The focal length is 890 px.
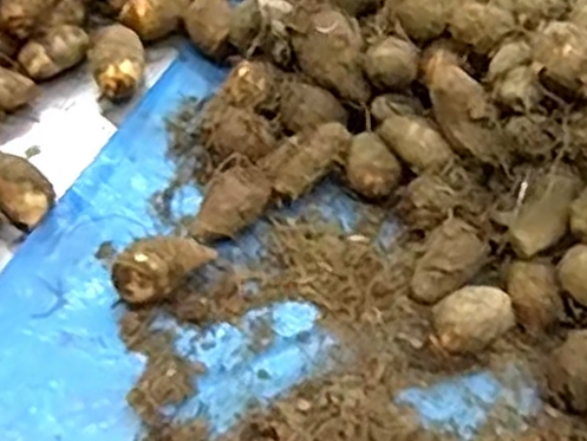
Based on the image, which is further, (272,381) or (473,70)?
(473,70)

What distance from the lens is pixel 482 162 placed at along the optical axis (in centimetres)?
53.7

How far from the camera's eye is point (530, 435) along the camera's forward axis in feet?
1.565

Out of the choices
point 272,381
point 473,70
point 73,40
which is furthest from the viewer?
point 73,40

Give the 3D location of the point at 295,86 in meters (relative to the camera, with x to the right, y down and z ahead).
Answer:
(0.002, -0.088, 0.579)

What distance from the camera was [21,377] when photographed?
0.487 m

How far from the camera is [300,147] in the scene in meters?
0.560

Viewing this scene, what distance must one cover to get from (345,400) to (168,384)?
0.317 ft

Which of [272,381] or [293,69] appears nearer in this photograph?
[272,381]

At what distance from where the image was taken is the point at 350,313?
517 millimetres

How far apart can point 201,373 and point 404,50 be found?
0.233m

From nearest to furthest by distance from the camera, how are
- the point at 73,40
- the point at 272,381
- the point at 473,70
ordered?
the point at 272,381 < the point at 473,70 < the point at 73,40

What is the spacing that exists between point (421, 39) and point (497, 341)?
0.196 metres

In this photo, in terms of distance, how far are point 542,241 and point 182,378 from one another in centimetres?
21.7

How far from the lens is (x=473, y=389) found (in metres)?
0.500

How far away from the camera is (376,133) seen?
0.569 meters

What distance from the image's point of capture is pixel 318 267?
21.09 inches

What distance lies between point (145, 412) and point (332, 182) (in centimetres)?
19.2

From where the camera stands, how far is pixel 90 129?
1.986 ft

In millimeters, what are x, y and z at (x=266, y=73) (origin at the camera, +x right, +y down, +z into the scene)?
(-18, -98, 588)

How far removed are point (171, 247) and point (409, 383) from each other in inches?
6.06

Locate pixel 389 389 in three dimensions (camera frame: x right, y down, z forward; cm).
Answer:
(5.3, 9.3, 49.4)

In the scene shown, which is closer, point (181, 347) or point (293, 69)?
point (181, 347)
